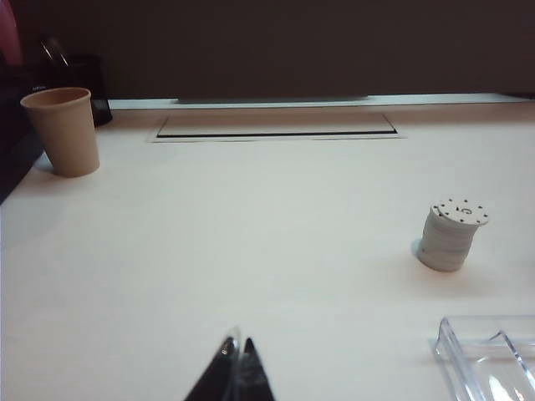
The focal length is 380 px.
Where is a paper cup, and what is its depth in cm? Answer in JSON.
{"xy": [61, 130], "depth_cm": 44.2}
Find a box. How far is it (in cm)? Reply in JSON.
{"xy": [489, 360], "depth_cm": 25.0}
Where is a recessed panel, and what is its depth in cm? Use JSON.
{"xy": [276, 125], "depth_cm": 62.3}
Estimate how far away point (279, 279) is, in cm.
31.8
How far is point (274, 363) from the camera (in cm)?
25.2
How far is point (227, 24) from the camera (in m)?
0.615
